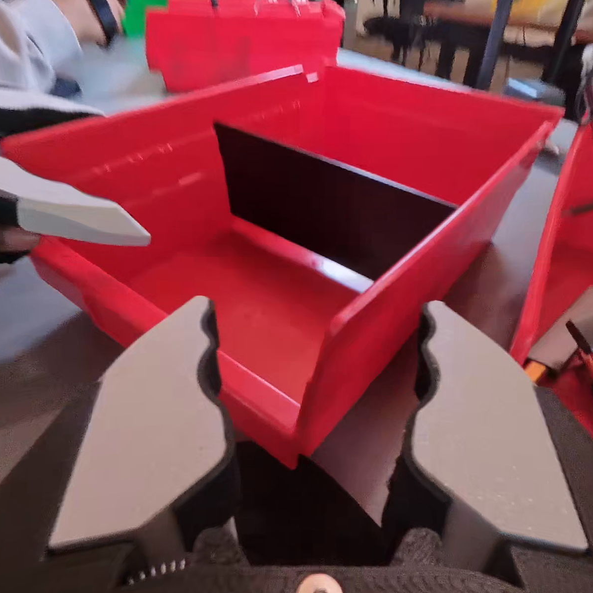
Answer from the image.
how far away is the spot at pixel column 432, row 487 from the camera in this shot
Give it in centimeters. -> I'd estimate 6.5cm.
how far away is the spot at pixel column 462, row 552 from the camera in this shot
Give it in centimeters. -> I'd estimate 6.2cm.
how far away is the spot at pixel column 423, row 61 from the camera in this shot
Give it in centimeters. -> I'd estimate 287.4cm.
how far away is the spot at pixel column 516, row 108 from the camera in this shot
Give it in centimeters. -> I'd estimate 29.6cm.
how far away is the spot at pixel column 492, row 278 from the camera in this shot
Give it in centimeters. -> I'd estimate 30.0cm.
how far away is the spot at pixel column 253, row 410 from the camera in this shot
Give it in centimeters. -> I'd estimate 15.4cm.
